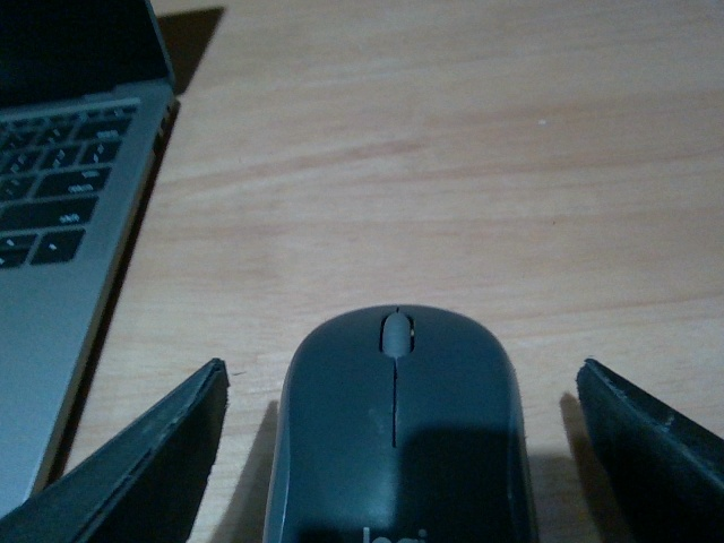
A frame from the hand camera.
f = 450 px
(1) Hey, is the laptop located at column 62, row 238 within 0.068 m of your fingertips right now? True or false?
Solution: false
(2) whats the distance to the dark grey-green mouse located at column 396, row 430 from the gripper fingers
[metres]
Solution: 0.016 m
